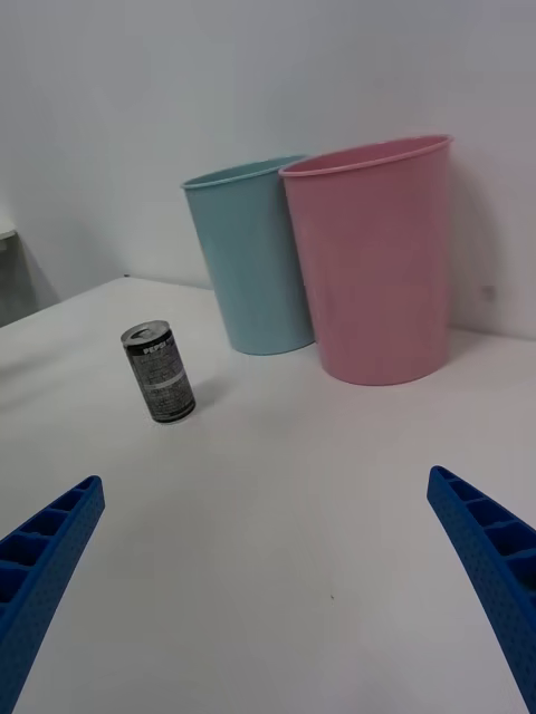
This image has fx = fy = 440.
<question>i need the depth for the light blue bin @ (245, 231)</question>
<answer>50 cm</answer>
<question>Measure the can for me, longest side.</question>
<answer>11 cm</answer>
<question>Determine the physical width of the pink bin @ (373, 247).</question>
<answer>14 cm</answer>
<question>Could you tell me how long the pink bin @ (373, 247) is in the real world?</question>
<answer>26 cm</answer>
<question>how wide would u say the can is</question>
<answer>5 cm</answer>
<question>Estimate depth: the can.</question>
<answer>44 cm</answer>
